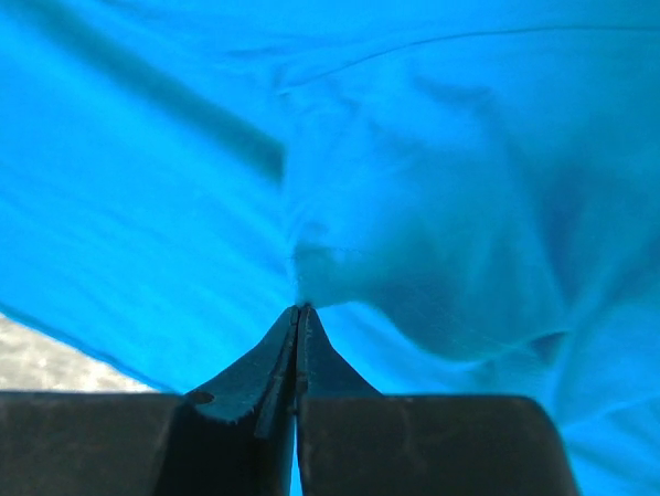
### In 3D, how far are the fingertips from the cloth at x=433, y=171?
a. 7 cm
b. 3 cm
a. 7 cm

